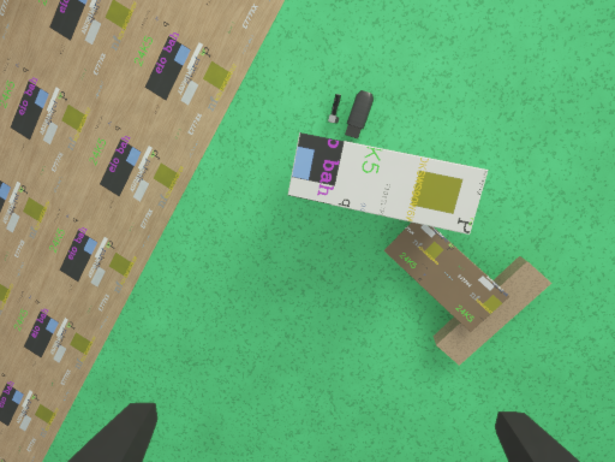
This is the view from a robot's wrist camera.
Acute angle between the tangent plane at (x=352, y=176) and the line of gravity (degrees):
90 degrees
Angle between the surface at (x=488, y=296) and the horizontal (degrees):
11 degrees
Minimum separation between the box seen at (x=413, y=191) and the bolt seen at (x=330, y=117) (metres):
0.018 m
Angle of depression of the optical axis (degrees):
77 degrees
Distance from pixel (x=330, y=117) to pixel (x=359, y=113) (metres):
0.032 m
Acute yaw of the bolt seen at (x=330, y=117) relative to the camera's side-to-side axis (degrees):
77 degrees
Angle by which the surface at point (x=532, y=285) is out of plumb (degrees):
90 degrees
